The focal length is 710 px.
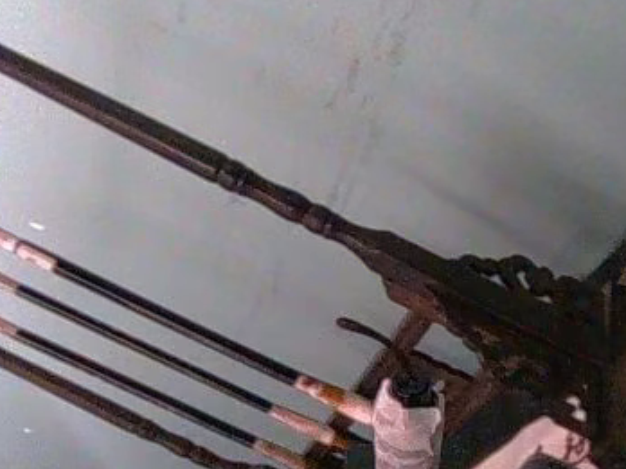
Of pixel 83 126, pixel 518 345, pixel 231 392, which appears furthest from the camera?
pixel 83 126

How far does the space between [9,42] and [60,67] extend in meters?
0.033

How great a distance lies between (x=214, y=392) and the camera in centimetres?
68.1

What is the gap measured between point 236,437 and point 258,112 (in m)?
0.192

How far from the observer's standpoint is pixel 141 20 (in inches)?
15.71

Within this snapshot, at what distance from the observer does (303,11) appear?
1.186 ft

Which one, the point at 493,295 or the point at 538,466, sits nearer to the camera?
the point at 538,466

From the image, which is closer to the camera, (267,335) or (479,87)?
(479,87)

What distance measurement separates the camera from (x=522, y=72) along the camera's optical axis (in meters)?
0.344

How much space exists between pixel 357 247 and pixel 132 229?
28.3 cm

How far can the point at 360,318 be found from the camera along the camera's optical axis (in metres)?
0.525

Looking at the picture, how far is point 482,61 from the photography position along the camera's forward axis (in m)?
0.347

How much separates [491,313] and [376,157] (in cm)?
14.7

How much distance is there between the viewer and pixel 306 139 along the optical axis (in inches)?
16.54

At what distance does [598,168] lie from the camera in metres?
0.367

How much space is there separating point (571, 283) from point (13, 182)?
16.06 inches

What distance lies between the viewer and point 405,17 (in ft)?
1.131

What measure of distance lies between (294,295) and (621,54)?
0.294 metres

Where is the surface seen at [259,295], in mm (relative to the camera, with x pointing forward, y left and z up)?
(545, 39, -47)

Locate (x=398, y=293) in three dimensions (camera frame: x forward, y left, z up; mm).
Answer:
(306, -37, -26)

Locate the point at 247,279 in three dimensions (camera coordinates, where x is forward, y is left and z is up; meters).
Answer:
(0.537, 0.048, -0.034)

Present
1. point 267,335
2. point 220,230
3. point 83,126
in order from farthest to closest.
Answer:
1. point 267,335
2. point 220,230
3. point 83,126
